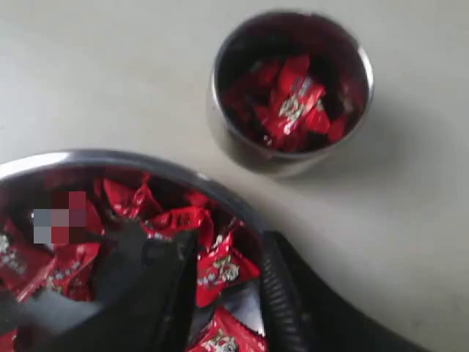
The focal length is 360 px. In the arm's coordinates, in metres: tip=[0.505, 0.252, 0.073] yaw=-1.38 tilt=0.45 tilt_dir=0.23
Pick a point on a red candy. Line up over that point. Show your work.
Red candy: pixel (225, 335)
Where the gripper would land: (231, 233)
Offset right in the picture ≈ -0.002 m
Offset up in the picture ≈ -0.053 m
Picture right, in the arm's axes = (cos(yaw), sin(yaw)) = (cos(-1.38), sin(-1.38)) = (0.190, -0.982)
Picture up, in the arm's axes = (-sin(yaw), cos(yaw)) = (0.982, 0.190)
Move = offset right · picture right + offset up · picture up = -0.002 · (0.190, -0.982) + (-0.053) · (0.982, 0.190) = (-0.052, -0.008) m
New position = tip + move = (0.505, 0.252) + (-0.052, -0.008) = (0.453, 0.244) m
Length of the move = √((-0.052)² + (-0.008)²) = 0.053 m
Lined up before the move (within 0.02 m)? 0.053 ≥ 0.02, so no
